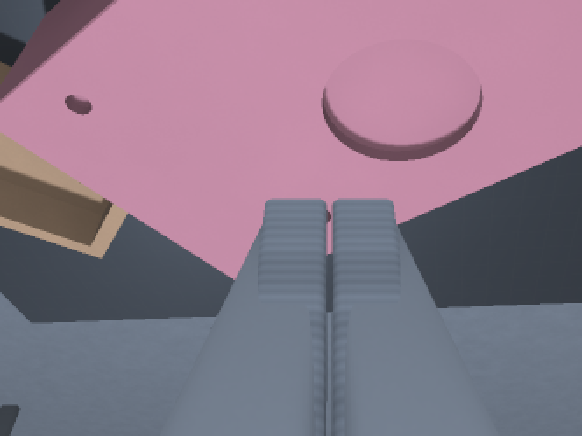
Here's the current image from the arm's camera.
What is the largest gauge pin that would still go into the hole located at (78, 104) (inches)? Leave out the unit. 0.3
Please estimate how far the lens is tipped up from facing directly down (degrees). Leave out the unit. 52
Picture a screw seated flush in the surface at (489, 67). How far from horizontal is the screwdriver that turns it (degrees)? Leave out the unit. 90
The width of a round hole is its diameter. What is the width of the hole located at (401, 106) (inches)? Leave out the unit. 1.7
